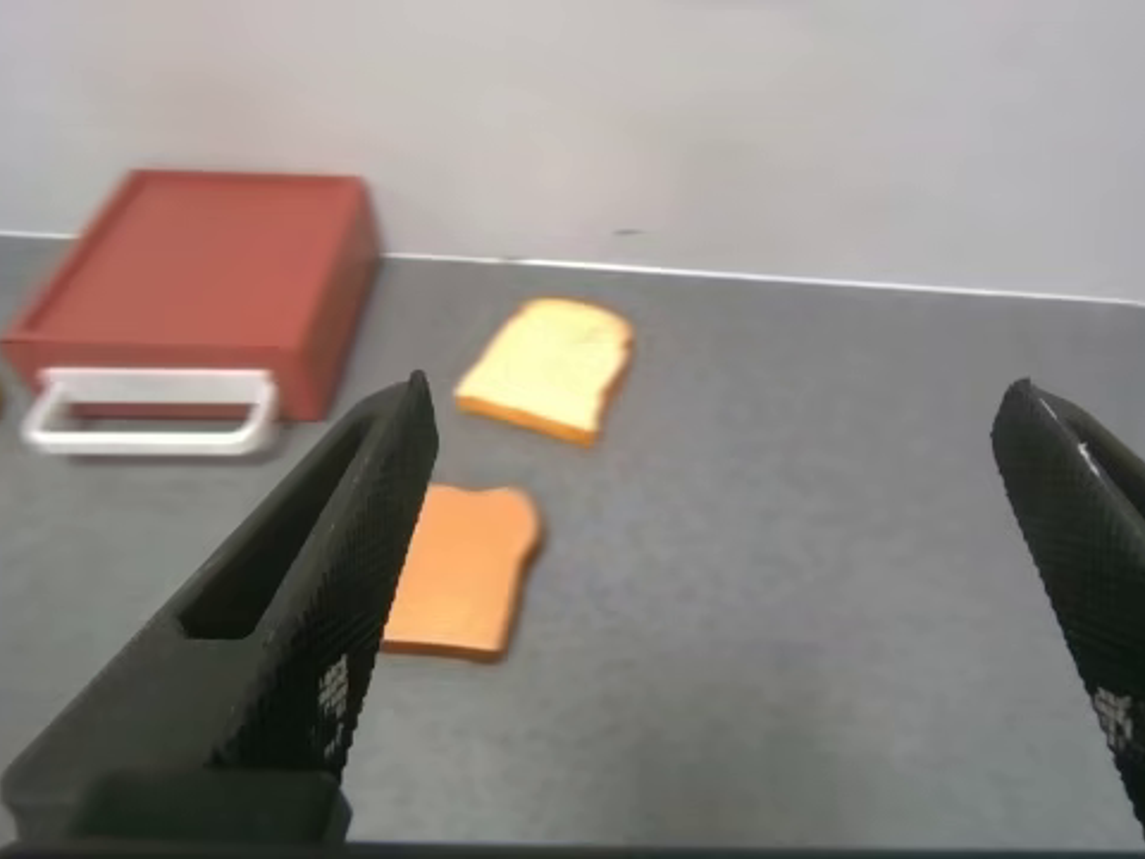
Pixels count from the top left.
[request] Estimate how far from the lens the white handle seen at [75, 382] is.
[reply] 52.3 cm or so.
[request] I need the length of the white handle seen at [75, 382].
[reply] Probably 16.0 cm.
